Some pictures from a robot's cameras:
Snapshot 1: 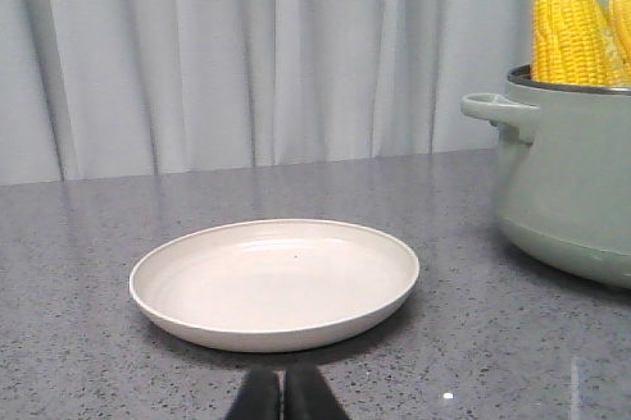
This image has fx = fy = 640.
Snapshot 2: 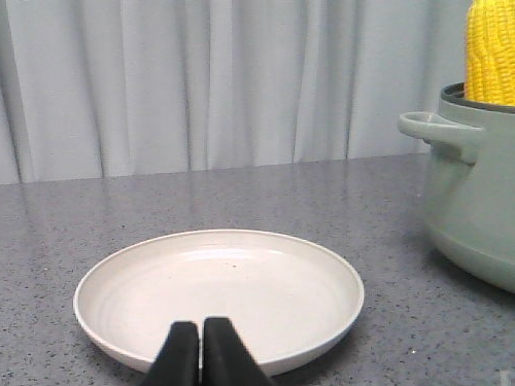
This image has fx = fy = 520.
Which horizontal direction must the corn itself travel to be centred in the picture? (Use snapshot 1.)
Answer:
left
